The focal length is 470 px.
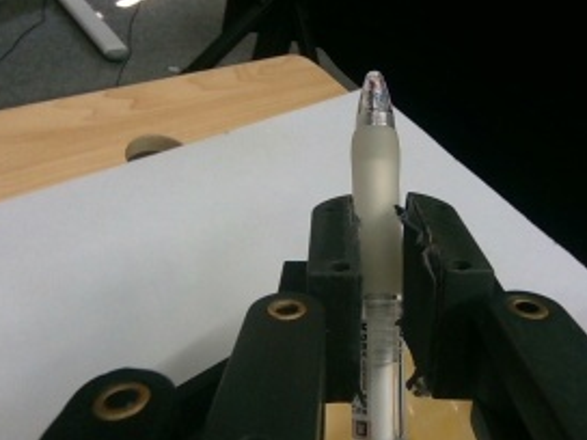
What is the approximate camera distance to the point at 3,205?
27.9cm

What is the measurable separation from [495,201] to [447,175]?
0.054 m

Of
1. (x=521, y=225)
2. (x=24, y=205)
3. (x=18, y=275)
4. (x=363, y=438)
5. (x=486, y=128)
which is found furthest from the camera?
(x=486, y=128)

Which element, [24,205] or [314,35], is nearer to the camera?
[24,205]

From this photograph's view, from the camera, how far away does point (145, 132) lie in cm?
38.5

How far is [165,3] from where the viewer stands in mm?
1732

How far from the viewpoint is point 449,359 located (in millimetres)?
75

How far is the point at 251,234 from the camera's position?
1.059 feet

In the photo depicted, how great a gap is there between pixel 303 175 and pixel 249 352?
1.054 feet

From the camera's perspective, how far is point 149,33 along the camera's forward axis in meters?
1.571

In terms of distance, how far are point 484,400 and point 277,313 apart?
3.6cm

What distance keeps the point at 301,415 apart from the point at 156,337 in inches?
8.64

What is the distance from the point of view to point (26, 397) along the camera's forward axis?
21.9 centimetres

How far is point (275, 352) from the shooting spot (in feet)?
0.206

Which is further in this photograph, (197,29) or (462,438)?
(197,29)

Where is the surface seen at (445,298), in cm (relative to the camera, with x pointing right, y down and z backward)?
(2.5, 1.3, -7.3)

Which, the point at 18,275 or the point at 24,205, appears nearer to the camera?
the point at 18,275

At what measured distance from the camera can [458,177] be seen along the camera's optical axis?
1.481 feet

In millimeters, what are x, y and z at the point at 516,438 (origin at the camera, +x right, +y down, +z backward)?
(30, 30, -61)

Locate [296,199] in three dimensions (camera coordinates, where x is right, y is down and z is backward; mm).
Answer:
(3, -16, -359)

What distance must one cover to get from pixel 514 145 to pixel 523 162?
0.112 ft

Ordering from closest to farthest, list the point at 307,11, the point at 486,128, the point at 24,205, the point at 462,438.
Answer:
the point at 462,438
the point at 24,205
the point at 486,128
the point at 307,11

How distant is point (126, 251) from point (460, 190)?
0.999 feet
